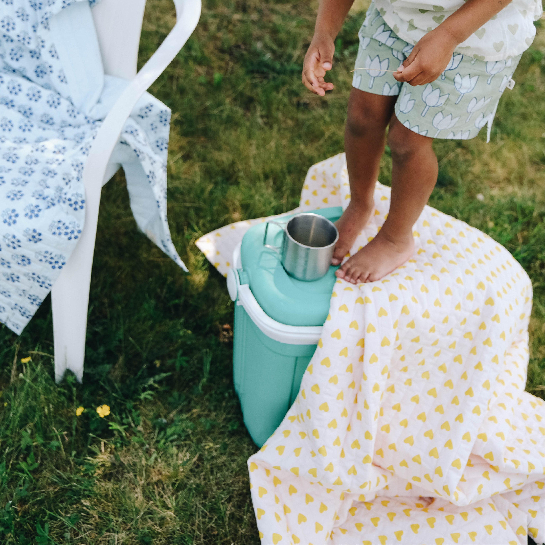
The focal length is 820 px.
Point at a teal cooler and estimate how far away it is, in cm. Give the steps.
Location: (273, 327)
Endpoints: (260, 445), (281, 218)
Apparent span = √((281 − 260)² + (445 − 218)²) = 228 px
Actual span ≈ 35.5 cm
Distance from the camera = focal length × actual span / apparent span = 820 × 35.5 / 228 = 127.7 cm
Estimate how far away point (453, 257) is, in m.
1.326
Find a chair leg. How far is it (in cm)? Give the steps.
Location: (76, 293)
Endpoints: (59, 381), (92, 174)
Apparent span = √((92 − 59)² + (381 − 174)²) = 210 px
Actual span ≈ 33.5 cm
Distance from the camera = focal length × actual span / apparent span = 820 × 33.5 / 210 = 130.8 cm
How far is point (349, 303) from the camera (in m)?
1.219
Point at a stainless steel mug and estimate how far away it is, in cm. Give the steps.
Location: (306, 245)
Endpoints: (302, 213), (309, 280)
Apparent span = √((309 − 302)² + (280 − 213)²) = 67 px
Actual span ≈ 10.4 cm
Distance from the camera = focal length × actual span / apparent span = 820 × 10.4 / 67 = 127.3 cm
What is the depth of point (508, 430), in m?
1.324
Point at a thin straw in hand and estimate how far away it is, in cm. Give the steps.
Location: (373, 70)
Endpoints: (351, 70), (398, 71)
Apparent span = √((398 − 351)² + (71 − 70)²) = 47 px
Actual span ≈ 7.2 cm
Distance from the camera = focal length × actual span / apparent span = 820 × 7.2 / 47 = 125.6 cm
